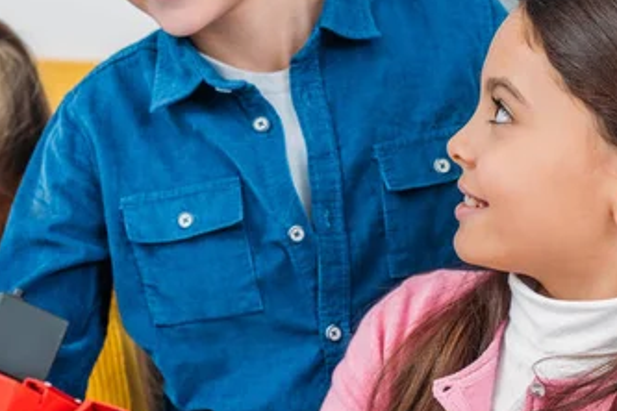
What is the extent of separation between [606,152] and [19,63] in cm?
69

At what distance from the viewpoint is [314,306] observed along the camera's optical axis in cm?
106

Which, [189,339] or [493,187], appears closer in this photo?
[493,187]

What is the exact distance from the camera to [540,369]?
860 millimetres

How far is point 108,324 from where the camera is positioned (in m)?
1.16

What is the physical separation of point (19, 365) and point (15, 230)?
449mm

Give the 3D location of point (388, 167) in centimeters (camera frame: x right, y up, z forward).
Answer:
(7, 3, 107)

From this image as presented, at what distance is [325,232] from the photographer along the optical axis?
1.05 meters

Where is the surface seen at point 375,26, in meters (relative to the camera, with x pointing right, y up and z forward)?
(0.06, 0.15, 1.09)

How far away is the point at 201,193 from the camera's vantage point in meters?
1.04

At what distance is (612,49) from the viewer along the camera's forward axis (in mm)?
818

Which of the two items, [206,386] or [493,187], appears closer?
[493,187]

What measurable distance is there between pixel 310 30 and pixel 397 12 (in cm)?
8

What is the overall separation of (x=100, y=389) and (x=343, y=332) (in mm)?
315

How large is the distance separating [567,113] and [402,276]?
0.29 m

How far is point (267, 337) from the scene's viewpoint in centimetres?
106

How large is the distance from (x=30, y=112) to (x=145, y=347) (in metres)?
0.34

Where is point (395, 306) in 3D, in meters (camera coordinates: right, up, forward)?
(0.06, -0.08, 0.96)

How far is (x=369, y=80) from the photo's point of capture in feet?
3.58

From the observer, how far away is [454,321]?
0.91 meters

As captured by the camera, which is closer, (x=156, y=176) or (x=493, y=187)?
(x=493, y=187)
